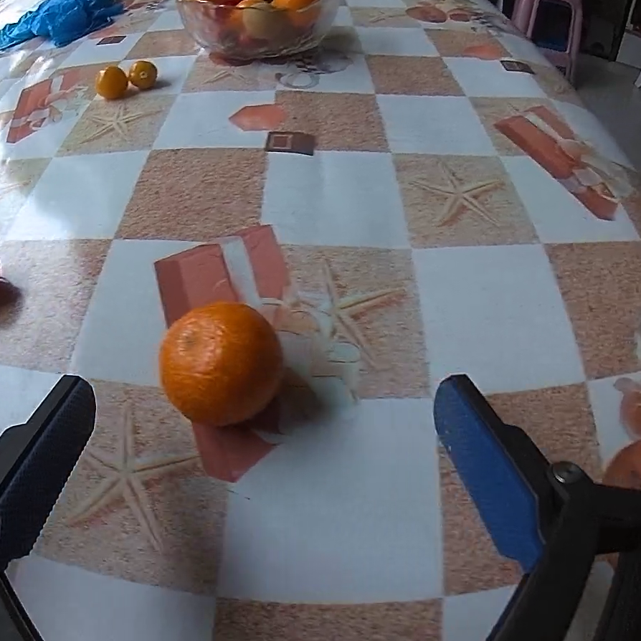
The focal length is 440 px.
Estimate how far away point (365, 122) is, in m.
0.24
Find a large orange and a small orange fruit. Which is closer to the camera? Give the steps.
Large orange: pixel (219, 360), depth ≈ 11.4 cm
Small orange fruit: pixel (112, 82), depth ≈ 26.3 cm
Depths: 11.4 < 26.3
Answer: large orange
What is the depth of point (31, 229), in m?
0.19
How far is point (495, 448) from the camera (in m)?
0.07
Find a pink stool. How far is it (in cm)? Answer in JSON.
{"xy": [550, 13], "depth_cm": 121.2}
